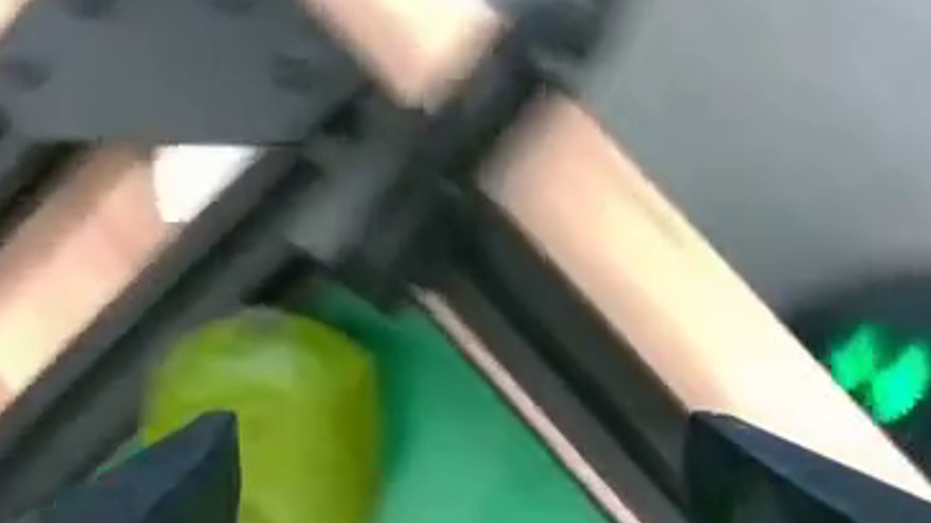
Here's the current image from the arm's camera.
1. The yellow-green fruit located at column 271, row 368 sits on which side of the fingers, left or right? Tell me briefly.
The yellow-green fruit located at column 271, row 368? left.
